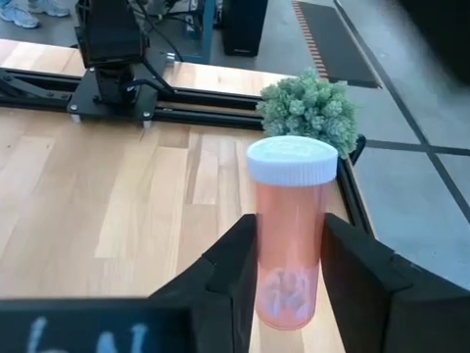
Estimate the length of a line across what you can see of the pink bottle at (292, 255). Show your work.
Actual span ≈ 6.5 cm
Edges: (292, 136), (292, 328)
Span in pixels = 328 - 136 = 192 px
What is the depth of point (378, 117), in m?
2.17
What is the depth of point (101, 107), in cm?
48.8
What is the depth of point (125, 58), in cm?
44.5
